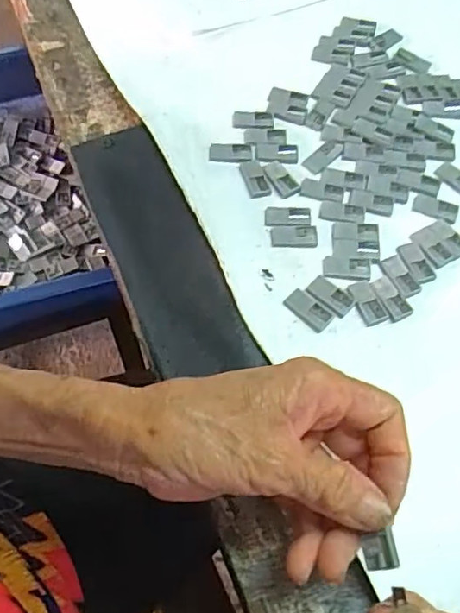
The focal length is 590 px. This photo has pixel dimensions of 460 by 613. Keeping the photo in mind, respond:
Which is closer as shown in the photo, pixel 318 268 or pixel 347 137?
pixel 318 268

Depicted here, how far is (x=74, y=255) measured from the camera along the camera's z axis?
53.3 cm

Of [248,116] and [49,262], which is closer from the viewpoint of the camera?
[248,116]

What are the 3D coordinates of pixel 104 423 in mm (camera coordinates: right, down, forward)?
(-46, 43, 219)

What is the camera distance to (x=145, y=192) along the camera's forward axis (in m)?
0.359

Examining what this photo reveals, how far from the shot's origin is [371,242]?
357mm

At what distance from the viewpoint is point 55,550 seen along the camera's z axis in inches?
13.84

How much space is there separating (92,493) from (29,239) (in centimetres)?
25.9

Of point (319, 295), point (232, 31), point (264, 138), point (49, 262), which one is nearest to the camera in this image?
point (319, 295)

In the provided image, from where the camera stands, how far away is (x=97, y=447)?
0.227 m

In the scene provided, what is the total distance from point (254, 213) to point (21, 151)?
33.3 centimetres

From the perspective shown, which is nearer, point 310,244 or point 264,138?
point 310,244

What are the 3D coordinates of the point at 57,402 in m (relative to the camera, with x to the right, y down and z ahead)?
(-0.066, 0.037, 0.228)

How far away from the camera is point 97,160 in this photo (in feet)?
1.218

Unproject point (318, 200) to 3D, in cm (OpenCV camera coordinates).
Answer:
(5.7, -6.7, 37.0)

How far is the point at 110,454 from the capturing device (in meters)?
0.226

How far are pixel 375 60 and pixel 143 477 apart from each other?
35.4cm

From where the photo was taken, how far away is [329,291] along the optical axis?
0.342 meters

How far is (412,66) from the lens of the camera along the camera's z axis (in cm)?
43.0

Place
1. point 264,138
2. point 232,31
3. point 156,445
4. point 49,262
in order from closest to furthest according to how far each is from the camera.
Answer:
point 156,445, point 264,138, point 232,31, point 49,262

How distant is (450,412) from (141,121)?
0.262 metres

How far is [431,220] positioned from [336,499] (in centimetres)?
21.4

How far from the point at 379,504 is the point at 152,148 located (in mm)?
252
